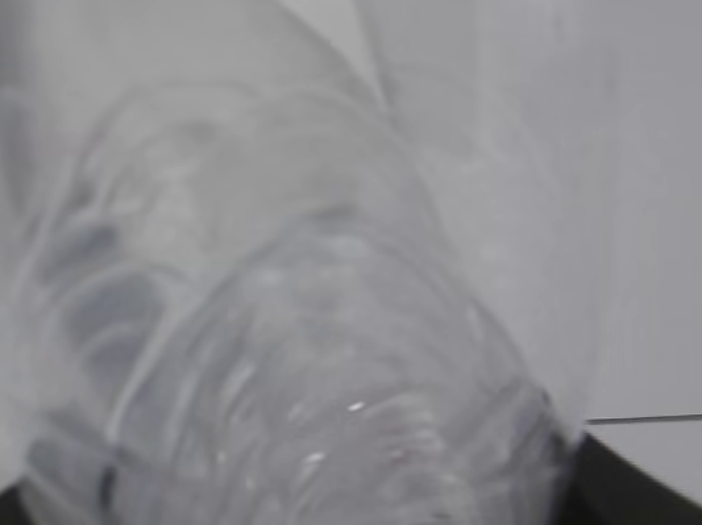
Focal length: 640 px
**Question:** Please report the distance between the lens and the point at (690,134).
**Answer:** 32.6 centimetres

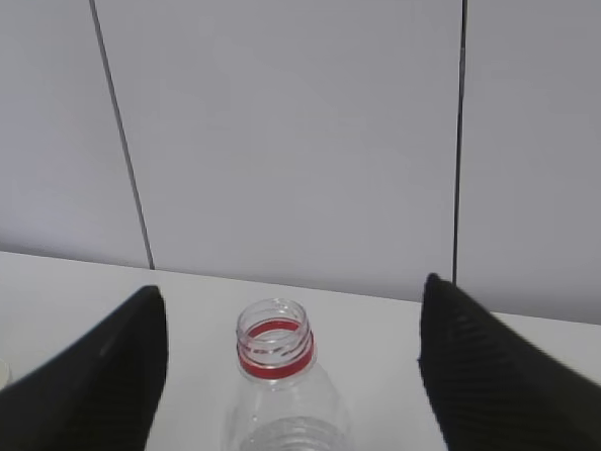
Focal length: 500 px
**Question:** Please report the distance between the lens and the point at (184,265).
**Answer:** 70.5 centimetres

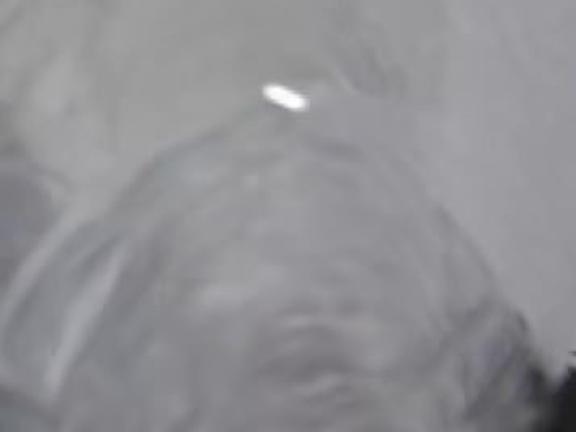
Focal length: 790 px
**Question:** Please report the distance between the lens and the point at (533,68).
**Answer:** 34.2 centimetres

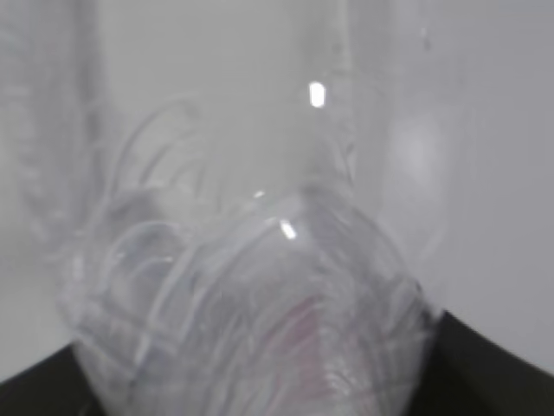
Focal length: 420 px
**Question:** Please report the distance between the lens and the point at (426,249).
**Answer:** 33.0 centimetres

